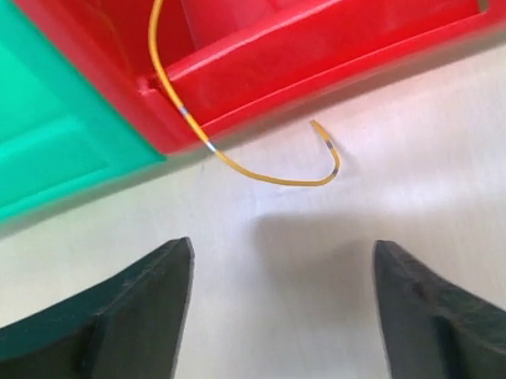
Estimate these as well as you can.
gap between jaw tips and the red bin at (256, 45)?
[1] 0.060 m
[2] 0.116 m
1
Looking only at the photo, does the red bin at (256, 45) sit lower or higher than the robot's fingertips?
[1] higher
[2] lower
1
